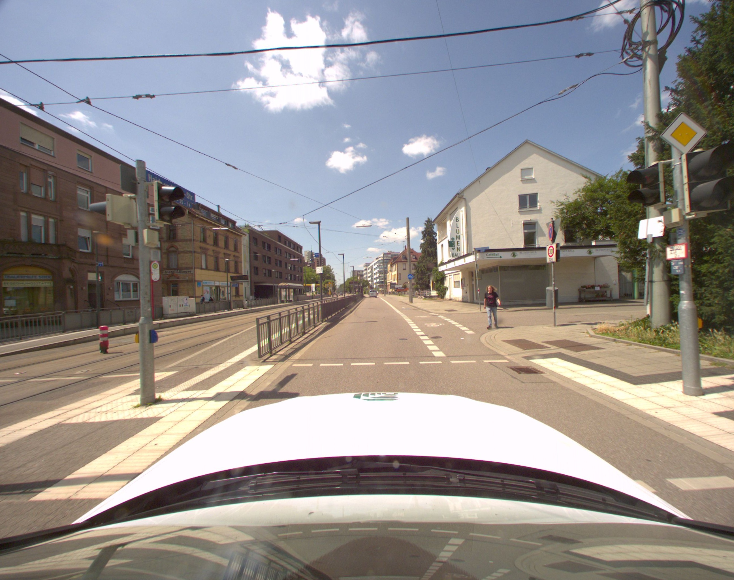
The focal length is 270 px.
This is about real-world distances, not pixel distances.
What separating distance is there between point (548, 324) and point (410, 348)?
250 inches

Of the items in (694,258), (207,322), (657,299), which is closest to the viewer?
(694,258)

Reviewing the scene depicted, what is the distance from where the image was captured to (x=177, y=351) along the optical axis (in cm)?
828

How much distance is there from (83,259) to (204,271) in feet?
52.4

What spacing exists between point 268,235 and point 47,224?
48.9m

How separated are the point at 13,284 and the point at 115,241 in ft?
27.0

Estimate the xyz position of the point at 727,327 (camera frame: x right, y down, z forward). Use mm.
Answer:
(6725, 727, 5189)

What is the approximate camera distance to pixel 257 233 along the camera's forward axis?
56.3 meters

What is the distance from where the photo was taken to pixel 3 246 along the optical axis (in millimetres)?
17286

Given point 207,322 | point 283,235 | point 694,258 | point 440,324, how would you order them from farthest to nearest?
point 283,235
point 207,322
point 440,324
point 694,258

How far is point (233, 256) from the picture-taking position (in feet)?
152

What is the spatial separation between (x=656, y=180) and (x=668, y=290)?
5.11 meters

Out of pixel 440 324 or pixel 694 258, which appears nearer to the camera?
pixel 694 258

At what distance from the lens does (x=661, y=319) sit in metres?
6.26

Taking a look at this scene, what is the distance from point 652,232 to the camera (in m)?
6.31

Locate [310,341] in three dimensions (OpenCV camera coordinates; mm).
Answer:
(-1852, 1567, 8213)

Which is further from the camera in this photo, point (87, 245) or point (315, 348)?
point (87, 245)

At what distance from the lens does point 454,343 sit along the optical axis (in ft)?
25.1

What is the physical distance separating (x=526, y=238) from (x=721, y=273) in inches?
949

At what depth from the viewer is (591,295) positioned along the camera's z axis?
61.7 ft

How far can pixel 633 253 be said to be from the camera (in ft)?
24.2

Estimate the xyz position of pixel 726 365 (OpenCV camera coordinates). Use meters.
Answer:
(5.59, 1.19, 4.33)

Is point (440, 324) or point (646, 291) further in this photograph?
point (440, 324)
